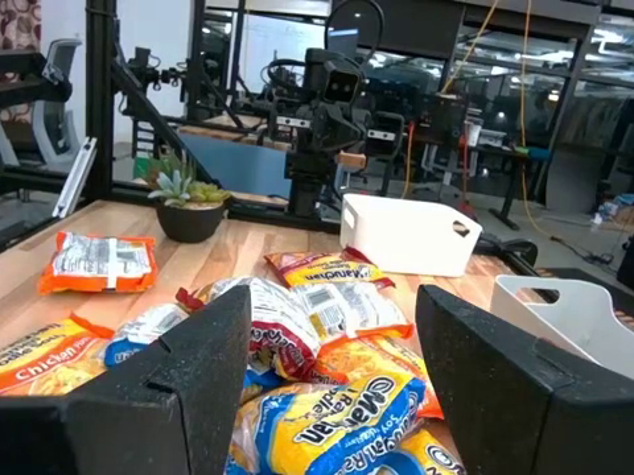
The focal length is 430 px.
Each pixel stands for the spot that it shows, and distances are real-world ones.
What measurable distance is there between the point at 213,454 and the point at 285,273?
46.3cm

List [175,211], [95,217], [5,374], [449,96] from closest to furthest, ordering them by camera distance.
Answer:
[5,374], [175,211], [95,217], [449,96]

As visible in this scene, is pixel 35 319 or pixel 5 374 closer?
pixel 5 374

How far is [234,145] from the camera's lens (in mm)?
1666

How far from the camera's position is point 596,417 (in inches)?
2.05

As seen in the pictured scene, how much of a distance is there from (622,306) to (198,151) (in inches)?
122.45

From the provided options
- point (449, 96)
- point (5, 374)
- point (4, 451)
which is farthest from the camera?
point (449, 96)

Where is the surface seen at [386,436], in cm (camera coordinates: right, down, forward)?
(4.0, 11.6, 25.1)

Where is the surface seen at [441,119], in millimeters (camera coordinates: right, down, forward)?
(1274, -1210, 4436)

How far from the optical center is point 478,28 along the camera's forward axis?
14.833 ft

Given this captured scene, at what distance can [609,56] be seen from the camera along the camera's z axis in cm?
464.7

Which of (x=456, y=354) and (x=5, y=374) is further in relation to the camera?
(x=5, y=374)

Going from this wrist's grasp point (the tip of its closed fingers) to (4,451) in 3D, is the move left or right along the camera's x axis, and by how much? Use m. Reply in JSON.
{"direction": "left", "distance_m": 0.033}

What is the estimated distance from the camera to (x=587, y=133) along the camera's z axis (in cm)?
480.4

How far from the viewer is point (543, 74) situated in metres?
4.659

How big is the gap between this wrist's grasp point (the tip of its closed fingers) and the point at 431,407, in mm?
255

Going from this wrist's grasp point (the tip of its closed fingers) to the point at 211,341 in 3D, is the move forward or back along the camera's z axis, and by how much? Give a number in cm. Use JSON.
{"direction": "back", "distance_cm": 3.5}

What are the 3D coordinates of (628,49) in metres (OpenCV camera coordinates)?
(3.306, -2.002, 4.636)

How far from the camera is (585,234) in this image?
487.9 centimetres

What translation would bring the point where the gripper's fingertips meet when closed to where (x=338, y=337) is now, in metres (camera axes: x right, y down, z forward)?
(0.012, 0.069, 0.271)

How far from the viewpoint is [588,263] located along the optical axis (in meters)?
3.928

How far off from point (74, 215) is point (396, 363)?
0.542 meters

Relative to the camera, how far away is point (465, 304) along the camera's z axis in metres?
0.093

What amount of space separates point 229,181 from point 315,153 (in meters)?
1.055

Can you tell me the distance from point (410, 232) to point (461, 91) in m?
4.536

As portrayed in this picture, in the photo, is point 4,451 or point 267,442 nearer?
point 4,451
